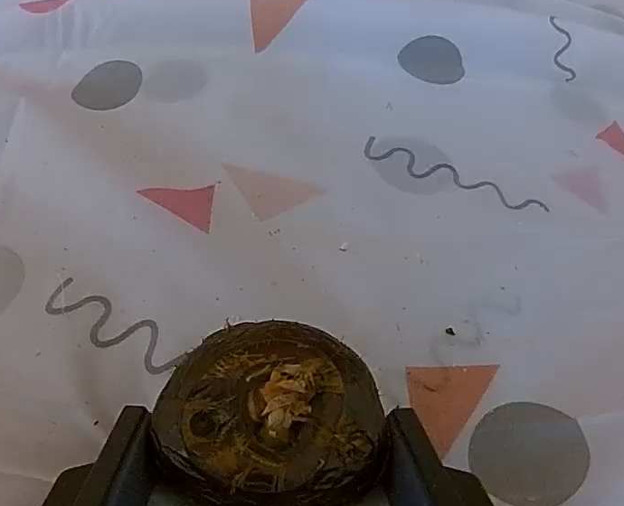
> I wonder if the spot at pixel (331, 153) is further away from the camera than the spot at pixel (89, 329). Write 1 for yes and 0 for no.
1
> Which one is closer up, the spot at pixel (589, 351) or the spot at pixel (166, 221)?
The spot at pixel (589, 351).
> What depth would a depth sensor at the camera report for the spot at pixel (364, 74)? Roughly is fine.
22 cm.
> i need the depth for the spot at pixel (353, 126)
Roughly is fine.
20 cm.
